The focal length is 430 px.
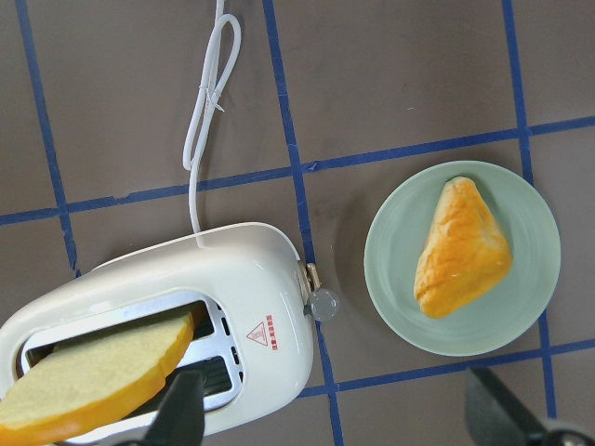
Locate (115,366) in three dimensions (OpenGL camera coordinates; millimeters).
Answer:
(-110, -86, -252)

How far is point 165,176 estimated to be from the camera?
1.448ft

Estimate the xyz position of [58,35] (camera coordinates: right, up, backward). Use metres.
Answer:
(-0.244, 0.184, -0.425)

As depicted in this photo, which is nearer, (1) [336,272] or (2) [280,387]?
(2) [280,387]

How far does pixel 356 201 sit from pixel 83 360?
0.285m

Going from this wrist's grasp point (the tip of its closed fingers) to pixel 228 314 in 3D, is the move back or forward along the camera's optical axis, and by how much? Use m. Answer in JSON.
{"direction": "forward", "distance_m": 0.132}

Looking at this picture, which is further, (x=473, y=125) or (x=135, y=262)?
(x=473, y=125)

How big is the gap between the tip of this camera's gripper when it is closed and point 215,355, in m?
0.161

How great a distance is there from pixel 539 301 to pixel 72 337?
0.433m

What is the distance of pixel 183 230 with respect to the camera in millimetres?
447

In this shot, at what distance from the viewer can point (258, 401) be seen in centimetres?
30.0

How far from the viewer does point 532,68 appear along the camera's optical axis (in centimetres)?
43.7

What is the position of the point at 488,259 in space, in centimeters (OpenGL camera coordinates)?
(17.5, -3.7, -40.4)

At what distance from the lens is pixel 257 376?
297 mm

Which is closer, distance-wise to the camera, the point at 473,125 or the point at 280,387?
the point at 280,387

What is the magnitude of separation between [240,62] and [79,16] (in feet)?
0.541

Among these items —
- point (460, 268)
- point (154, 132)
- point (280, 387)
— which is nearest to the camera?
point (280, 387)

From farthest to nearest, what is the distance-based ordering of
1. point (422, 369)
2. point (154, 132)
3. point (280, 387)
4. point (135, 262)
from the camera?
point (422, 369) → point (154, 132) → point (135, 262) → point (280, 387)

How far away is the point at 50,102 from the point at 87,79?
4.5 centimetres

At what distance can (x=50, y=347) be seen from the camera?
311 millimetres

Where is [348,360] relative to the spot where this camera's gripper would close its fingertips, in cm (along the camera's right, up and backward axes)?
(3.8, -9.1, -30.5)

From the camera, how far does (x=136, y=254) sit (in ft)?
1.412

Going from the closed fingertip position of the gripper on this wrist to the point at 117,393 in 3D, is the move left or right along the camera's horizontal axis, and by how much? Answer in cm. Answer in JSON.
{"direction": "left", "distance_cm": 10.9}

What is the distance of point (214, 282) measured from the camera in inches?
11.41

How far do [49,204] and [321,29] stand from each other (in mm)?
330

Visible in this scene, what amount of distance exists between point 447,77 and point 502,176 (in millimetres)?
114

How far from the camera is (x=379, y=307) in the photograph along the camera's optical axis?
43.2cm
